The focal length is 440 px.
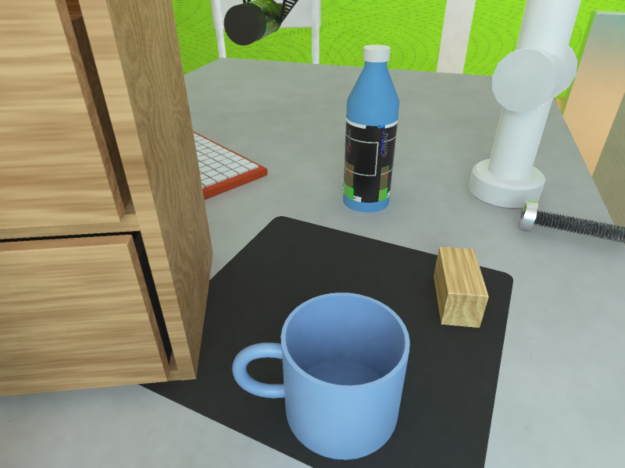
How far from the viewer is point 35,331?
303mm

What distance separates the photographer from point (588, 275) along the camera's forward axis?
1.556 ft

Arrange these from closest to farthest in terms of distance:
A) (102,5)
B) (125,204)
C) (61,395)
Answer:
(102,5) < (125,204) < (61,395)

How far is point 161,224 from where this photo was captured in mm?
285

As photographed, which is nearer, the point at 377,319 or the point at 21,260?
the point at 21,260

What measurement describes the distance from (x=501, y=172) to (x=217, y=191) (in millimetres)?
389

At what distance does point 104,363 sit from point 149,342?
0.040 metres

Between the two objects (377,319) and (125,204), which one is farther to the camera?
(377,319)

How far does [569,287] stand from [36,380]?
0.496 metres

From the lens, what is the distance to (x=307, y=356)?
0.359 meters

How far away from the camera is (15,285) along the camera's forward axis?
0.281 meters

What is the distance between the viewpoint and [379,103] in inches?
19.96

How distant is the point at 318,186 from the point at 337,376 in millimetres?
343

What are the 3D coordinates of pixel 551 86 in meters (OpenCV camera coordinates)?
(0.268, -0.165, 0.494)

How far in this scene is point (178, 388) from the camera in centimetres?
35.8

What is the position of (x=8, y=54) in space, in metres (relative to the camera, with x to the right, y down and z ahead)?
(-0.143, -0.085, 0.207)

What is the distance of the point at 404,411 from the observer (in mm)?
340

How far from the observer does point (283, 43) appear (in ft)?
8.702

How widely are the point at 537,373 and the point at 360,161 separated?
303 mm

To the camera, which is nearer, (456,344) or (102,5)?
(102,5)

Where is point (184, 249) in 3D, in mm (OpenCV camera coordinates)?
(-103, 12, 353)

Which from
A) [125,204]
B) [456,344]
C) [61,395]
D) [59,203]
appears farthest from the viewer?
[456,344]

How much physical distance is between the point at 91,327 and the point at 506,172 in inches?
20.32
